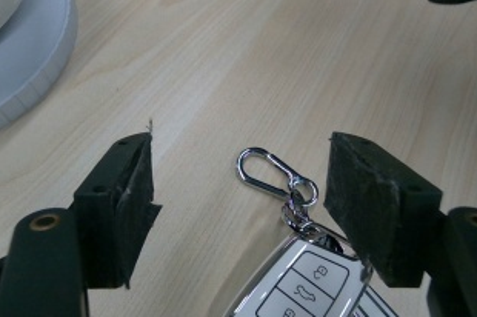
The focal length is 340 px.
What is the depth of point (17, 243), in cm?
6.0
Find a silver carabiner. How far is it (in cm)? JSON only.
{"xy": [299, 180], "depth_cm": 17.7}
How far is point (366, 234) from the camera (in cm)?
8.1
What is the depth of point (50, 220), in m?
0.07
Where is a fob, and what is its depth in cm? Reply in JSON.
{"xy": [310, 282], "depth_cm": 13.8}
